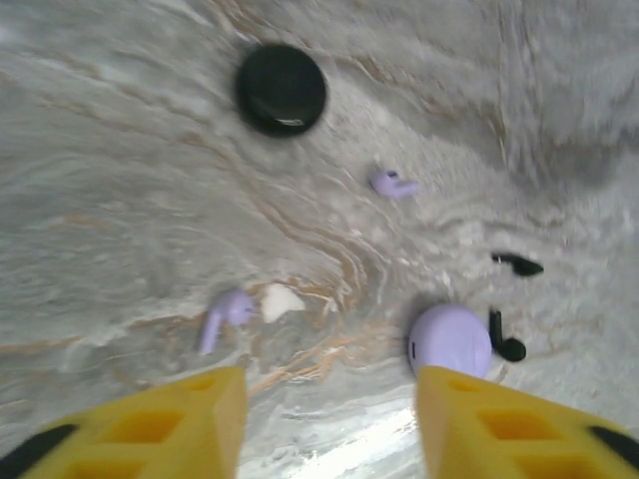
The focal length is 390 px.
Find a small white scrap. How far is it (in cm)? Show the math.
Position in the image: (280, 299)
Edges: (260, 308), (295, 293)
Apparent size = √((295 - 260)² + (308 - 293)²) = 38 px
True size ≈ 1.9 cm
Distance = focal length × true size / apparent size = 390 × 1.9 / 38 = 19.5 cm
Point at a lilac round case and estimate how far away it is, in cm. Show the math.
Position in the image: (451, 340)
Edges: (409, 338), (489, 342)
Apparent size = √((489 - 409)² + (342 - 338)²) = 80 px
True size ≈ 4.6 cm
Distance = focal length × true size / apparent size = 390 × 4.6 / 80 = 22.4 cm
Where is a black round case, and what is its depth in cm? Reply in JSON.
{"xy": [282, 89], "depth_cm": 19.2}
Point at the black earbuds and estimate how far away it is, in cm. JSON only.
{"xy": [512, 349], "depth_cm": 23.7}
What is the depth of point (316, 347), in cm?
19.9
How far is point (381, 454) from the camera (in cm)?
20.4
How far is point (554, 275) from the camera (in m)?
0.28
